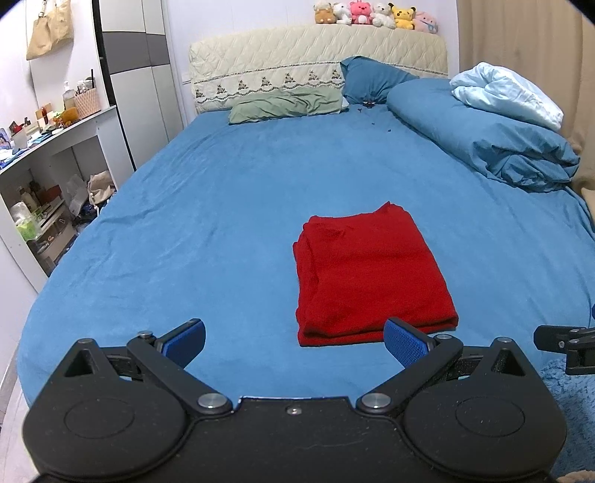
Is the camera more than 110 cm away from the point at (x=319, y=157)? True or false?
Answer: false
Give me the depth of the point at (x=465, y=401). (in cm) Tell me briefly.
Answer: Depth: 5.2 cm.
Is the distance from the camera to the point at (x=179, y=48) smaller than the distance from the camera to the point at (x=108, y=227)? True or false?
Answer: false
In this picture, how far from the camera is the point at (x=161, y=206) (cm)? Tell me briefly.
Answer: Its depth is about 68.7 cm.
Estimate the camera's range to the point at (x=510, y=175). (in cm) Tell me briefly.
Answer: Approximately 63.7 cm.
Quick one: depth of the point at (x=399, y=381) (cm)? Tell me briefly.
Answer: I'd say 6.8 cm.
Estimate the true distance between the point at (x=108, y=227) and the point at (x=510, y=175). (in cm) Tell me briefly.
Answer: Roughly 117.4 cm in a straight line.
